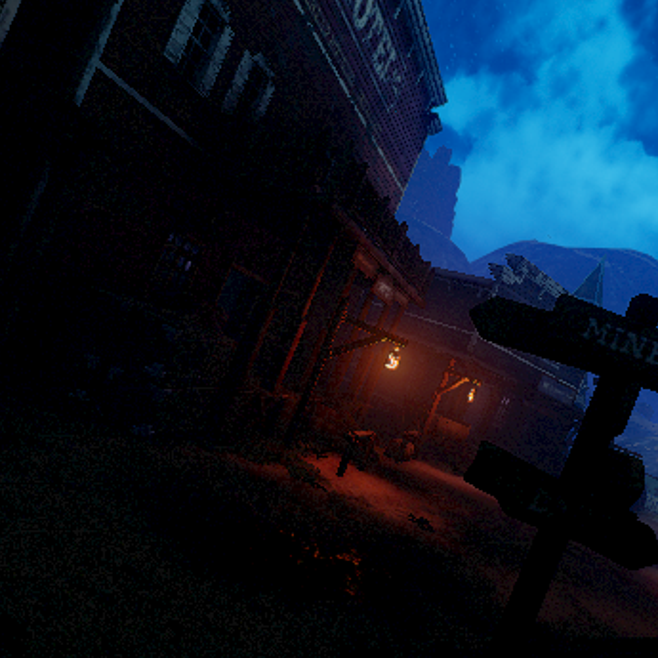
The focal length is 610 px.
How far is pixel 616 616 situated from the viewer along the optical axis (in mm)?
10124

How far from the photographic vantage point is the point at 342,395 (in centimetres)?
1914

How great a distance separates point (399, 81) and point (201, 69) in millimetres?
10178

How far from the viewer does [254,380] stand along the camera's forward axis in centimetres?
1349

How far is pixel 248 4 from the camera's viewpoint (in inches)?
476

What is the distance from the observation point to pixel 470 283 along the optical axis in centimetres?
2673

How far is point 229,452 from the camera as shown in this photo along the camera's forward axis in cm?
1057

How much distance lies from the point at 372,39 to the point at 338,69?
1.98 m

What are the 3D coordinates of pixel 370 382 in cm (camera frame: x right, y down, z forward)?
(143, 176, 2010)

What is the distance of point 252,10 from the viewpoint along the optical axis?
12.2m

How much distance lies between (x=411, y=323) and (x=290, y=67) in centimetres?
1652

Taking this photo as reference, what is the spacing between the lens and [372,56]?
17.6m

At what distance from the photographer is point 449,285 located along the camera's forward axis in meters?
27.7

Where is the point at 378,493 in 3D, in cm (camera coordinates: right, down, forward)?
(102, 330, 1224)

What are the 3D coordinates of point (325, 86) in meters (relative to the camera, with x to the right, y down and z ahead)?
(-0.06, -6.28, 15.87)
